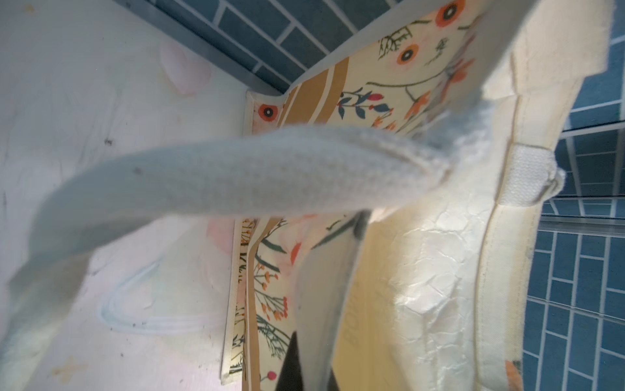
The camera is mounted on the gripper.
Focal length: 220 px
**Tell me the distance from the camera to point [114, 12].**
The range from the camera to point [114, 12] is 0.215 metres.

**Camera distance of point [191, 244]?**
The camera is separated from point [191, 244] by 0.266 metres.

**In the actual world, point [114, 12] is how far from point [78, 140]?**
distance from point [114, 12] to point [78, 140] is roughly 0.123 metres

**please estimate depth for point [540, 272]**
By my estimate, point [540, 272] is 0.595 metres from the camera.

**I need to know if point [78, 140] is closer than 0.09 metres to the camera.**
No.

